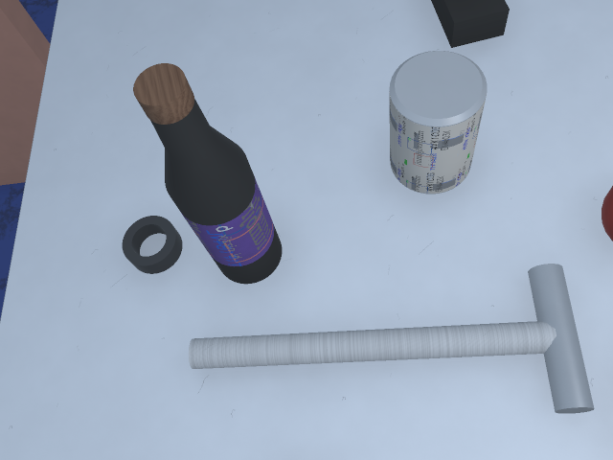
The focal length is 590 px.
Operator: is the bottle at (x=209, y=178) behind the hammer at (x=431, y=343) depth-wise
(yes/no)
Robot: No
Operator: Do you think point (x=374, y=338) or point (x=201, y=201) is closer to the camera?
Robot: Point (x=201, y=201)
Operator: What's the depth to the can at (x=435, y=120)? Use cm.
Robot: ~43.9 centimetres
